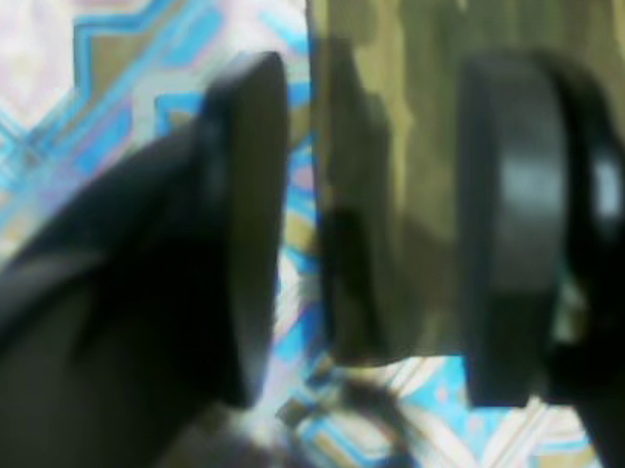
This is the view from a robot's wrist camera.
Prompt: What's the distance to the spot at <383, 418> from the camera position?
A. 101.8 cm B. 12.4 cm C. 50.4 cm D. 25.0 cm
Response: D

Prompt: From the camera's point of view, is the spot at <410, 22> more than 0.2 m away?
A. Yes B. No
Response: A

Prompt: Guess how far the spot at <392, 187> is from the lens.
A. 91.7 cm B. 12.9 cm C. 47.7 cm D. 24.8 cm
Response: D

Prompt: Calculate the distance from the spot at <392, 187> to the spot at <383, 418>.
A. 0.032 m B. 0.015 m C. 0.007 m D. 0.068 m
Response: D

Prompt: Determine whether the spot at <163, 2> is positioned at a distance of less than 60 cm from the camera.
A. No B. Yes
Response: B

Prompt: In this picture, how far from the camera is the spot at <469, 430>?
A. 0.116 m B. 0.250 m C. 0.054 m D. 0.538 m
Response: B

